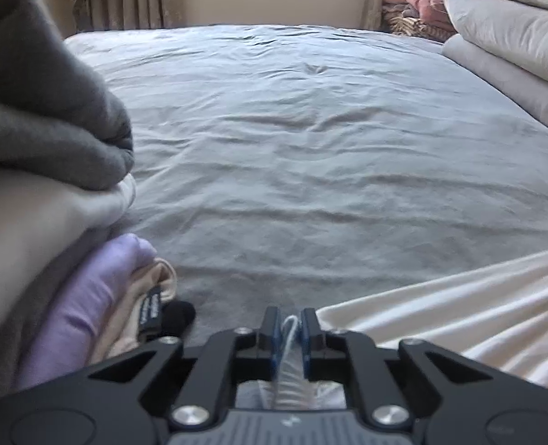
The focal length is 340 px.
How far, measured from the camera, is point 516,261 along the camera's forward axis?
210mm

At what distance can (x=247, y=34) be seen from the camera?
93.9cm

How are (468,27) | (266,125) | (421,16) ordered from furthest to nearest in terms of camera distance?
(421,16) → (468,27) → (266,125)

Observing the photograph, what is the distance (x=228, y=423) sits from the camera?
0.056 metres

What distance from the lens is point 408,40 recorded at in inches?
40.07

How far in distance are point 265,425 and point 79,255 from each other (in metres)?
0.109

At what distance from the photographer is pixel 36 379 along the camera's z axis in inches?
3.00

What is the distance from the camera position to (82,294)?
0.113 m

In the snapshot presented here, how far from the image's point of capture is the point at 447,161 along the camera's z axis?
322 millimetres

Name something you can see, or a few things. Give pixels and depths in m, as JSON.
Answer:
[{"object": "beige garment", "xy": [136, 311], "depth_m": 0.147}]

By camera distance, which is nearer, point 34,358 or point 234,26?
point 34,358

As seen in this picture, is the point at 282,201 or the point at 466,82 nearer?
the point at 282,201

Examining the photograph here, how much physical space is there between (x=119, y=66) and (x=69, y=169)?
700mm

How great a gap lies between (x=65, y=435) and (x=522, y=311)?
0.789 ft

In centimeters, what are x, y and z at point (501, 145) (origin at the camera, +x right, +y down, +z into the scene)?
(29.7, -10.4, 36.8)

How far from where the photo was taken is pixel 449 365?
2.97 inches

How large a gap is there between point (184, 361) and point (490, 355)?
0.533 feet

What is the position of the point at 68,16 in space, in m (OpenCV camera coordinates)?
(-1.393, -1.396, 1.676)
